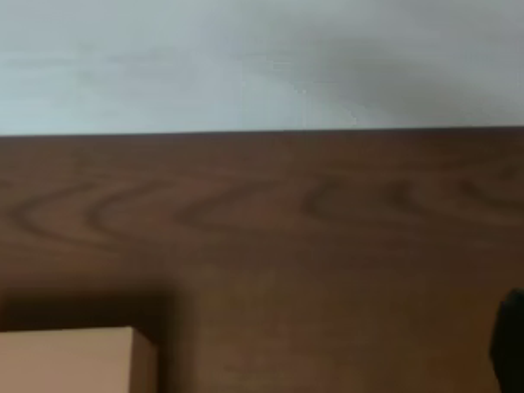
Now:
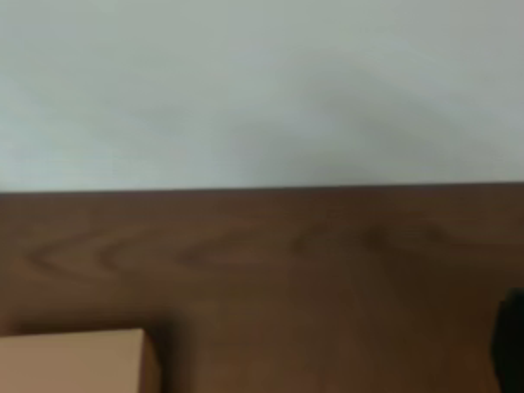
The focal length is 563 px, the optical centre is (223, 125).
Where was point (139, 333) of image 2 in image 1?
[128, 331]
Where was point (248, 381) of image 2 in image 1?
[253, 364]
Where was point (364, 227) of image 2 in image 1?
[385, 181]
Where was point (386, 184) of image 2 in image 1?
[412, 128]
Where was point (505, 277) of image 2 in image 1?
out of view
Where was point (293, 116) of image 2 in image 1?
[307, 60]
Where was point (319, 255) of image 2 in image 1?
[333, 215]
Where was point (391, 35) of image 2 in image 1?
out of view
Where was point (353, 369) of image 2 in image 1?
[371, 351]
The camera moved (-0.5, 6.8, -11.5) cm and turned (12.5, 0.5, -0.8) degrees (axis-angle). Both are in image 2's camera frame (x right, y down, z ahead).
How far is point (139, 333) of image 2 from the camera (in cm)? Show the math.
Match in image 1: (128, 331)
Lens distortion: small
Corrected for the turn = (128, 331) rotated by (-12.5, -0.5, 0.8) degrees = (108, 484)
Parallax in y = 484 - 333 = 151 px
Pixels from centre = 484 - 125 = 359 px
Depth = (focal length * move down - pixels from centre * move ahead) / parallax = (563 * 6.8 - 359 * (-11.5)) / 151 = (3828.4 - (-4128.5)) / 151 = 7956.9 / 151 = 52.7 cm
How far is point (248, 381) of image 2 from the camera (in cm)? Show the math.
Match in image 1: (253, 364)
Lens distortion: small
Corrected for the turn = (253, 364) rotated by (-12.5, -0.5, 0.8) degrees = (247, 527)
Parallax in y = 527 - 381 = 146 px
Pixels from centre = 527 - 125 = 402 px
Depth = (focal length * move down - pixels from centre * move ahead) / parallax = (563 * 6.8 - 402 * (-11.5)) / 146 = (3828.4 - (-4623)) / 146 = 8451.4 / 146 = 57.9 cm
